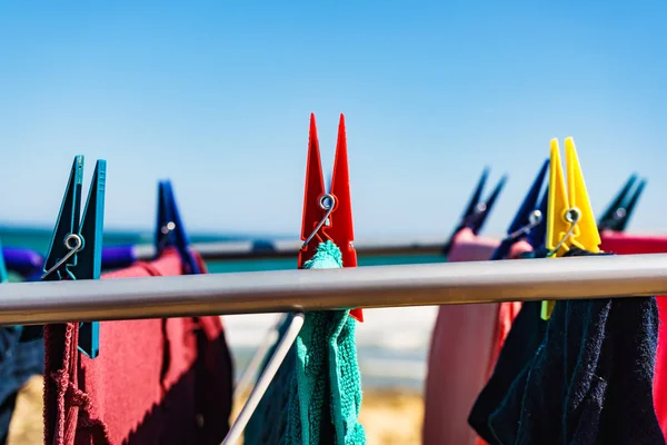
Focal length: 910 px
Query: How far from the camera would you say the yellow clothespin at (568,211) is?
1. 362 millimetres
2. 76 millimetres
3. 35 millimetres
4. 166 millimetres
Result: 1
Query: Say whether the plastic clothespin at (329,205) is located less than 250 millimetres from the camera that shot this.
1. Yes
2. No
Result: 2
Query: At what distance from the camera does the teal clothespin at (79,240) appear?
1. 154 millimetres
2. 1394 millimetres
3. 321 millimetres
4. 669 millimetres
Result: 3
Query: Say which is more distant from the camera: the point at (169,243) or the point at (464,276).
1. the point at (169,243)
2. the point at (464,276)
Result: 1
